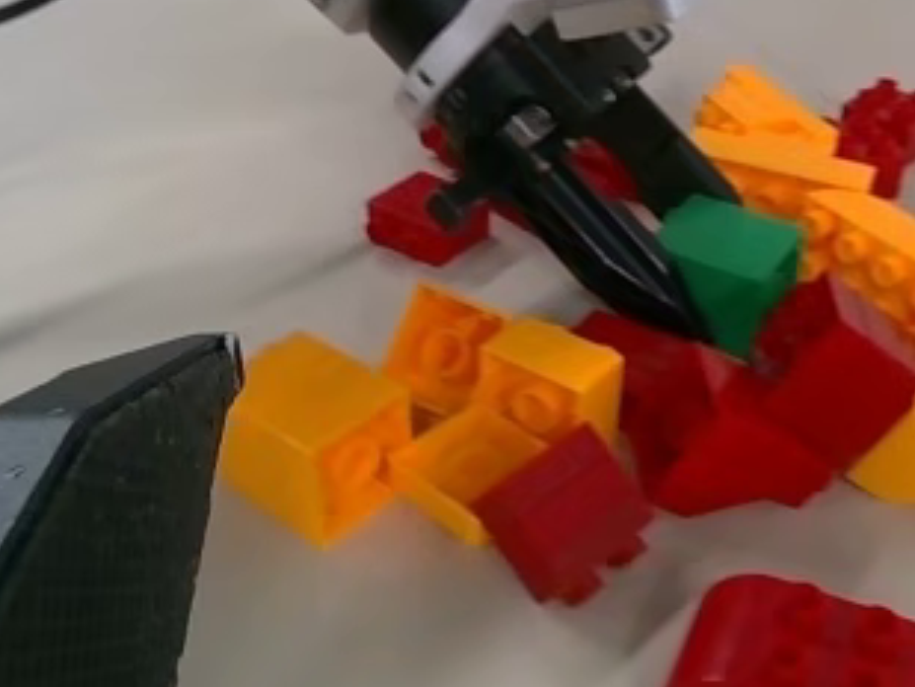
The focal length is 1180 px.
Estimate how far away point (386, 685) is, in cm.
24.1
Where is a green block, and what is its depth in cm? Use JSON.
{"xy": [735, 256], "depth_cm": 32.4}
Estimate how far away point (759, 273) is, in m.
0.318
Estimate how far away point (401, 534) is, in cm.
27.2
